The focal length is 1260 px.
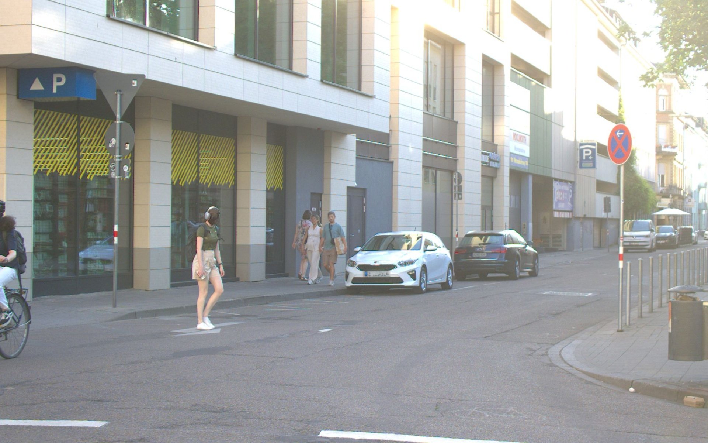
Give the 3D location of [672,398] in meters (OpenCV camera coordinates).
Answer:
(3.09, 1.74, 12.19)

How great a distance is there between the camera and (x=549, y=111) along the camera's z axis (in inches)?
2433

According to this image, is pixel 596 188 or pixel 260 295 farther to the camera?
pixel 596 188

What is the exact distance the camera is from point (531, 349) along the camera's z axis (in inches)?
646

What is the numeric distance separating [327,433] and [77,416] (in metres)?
2.00

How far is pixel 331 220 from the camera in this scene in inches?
1195

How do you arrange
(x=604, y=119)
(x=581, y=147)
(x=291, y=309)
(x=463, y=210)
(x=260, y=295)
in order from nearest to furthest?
(x=291, y=309) < (x=260, y=295) < (x=463, y=210) < (x=581, y=147) < (x=604, y=119)

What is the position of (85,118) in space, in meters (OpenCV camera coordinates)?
(-4.85, -1.79, 23.02)

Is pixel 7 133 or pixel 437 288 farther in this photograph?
pixel 437 288

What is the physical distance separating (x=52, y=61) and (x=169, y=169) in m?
6.10

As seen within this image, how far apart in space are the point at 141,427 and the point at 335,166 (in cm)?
2514

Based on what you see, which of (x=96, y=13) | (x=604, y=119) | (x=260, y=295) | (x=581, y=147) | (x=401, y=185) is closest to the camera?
(x=96, y=13)

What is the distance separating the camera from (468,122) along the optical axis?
47.5 meters

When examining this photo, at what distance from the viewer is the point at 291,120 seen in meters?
30.7

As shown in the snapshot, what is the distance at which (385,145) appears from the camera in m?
38.3

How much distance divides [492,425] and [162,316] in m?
11.4

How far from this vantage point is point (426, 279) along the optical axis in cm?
2821

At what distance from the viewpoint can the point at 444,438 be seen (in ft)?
30.5

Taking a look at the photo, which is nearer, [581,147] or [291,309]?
[291,309]

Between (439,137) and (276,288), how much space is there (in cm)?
1741

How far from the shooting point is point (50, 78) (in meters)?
20.6

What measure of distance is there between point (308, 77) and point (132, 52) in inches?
305

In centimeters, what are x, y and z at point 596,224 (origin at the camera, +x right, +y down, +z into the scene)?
(1464, 44, 7552)
